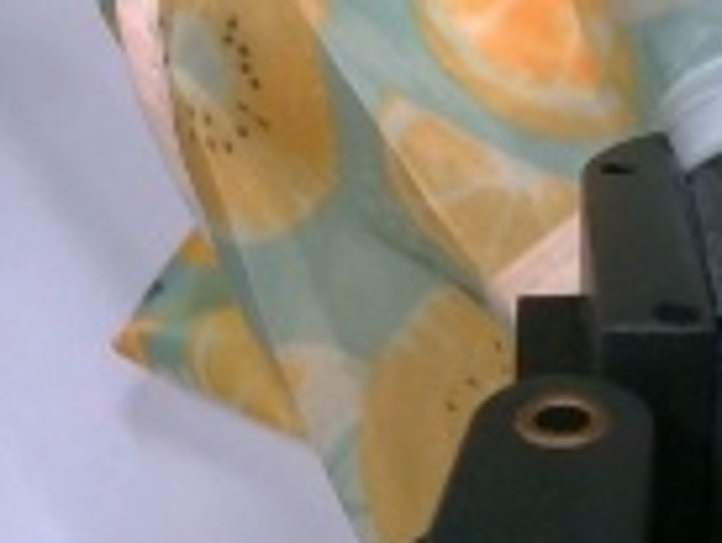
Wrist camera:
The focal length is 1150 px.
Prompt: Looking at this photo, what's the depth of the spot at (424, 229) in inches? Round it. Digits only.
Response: 6

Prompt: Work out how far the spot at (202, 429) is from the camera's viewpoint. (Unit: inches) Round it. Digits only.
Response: 11

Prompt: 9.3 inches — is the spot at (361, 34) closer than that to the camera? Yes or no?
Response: Yes

